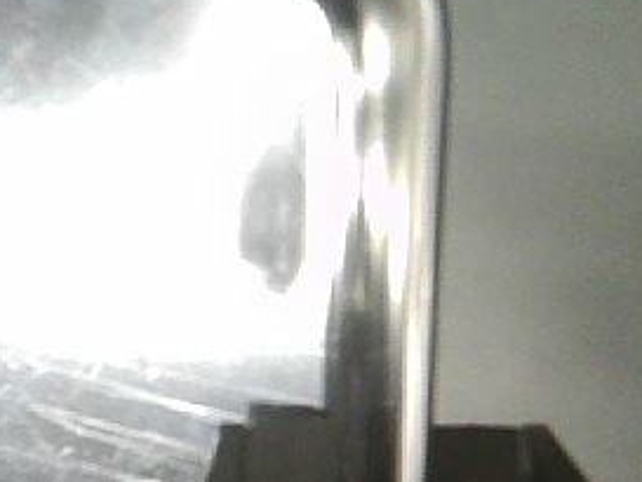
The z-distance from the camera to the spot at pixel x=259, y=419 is 12.3 cm.
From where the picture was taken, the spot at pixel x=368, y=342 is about 14.0 cm away.
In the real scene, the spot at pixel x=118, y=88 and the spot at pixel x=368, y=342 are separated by 4.5 cm, point to point.
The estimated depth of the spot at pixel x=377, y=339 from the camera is 13.5 cm.
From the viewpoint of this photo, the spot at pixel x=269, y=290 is 14.2 cm away.
